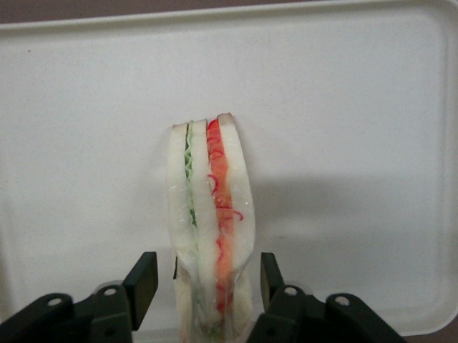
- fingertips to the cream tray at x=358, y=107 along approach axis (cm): 6.7
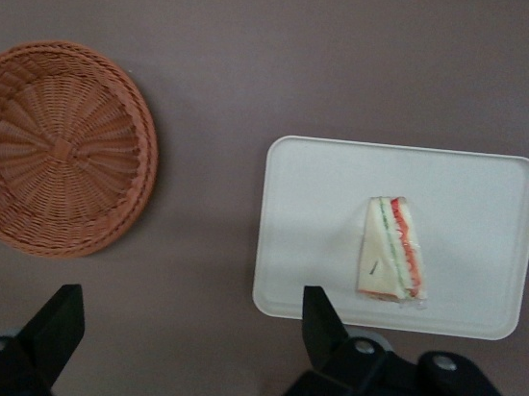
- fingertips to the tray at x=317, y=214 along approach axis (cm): 36.5
